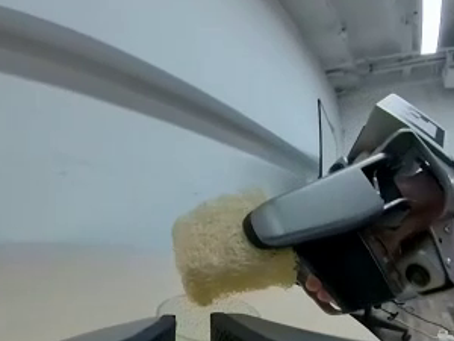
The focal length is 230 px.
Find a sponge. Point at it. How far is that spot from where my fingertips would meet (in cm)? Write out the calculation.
Where the fingertips would meet: pixel (213, 305), depth ≈ 11.0 cm
Sponge: pixel (218, 264), depth ≈ 12.6 cm
Ahead = object depth − fingertip depth = 12.6 − 11.0 = 1.6 cm
Right of the fingertips ≈ 0.4 cm
Down from the fingertips ≈ -1.7 cm
Total distance = √(ahead² + right² + down²) = √(1.6² + 0.4² + (-1.7)²) = 2.4 cm
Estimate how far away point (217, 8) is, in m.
1.067
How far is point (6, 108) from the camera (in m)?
0.580
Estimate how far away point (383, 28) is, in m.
1.744
